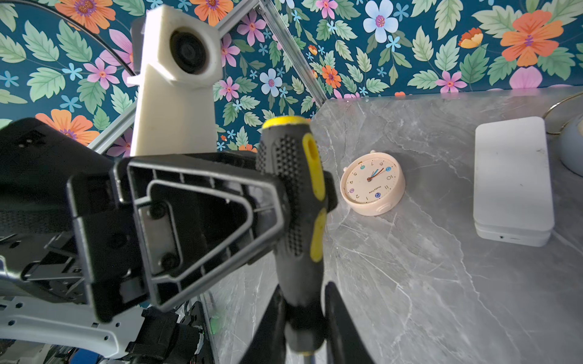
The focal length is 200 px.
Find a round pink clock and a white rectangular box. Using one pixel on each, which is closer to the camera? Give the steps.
Round pink clock: at (372, 184), depth: about 40.6 cm
White rectangular box: at (514, 180), depth: about 24.7 cm
Depths: 24.7 < 40.6
Closer to the camera: white rectangular box
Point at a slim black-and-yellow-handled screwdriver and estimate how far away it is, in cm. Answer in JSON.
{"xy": [293, 151], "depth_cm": 6.8}
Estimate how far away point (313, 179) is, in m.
0.069
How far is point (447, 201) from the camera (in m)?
0.338
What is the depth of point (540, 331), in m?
0.211
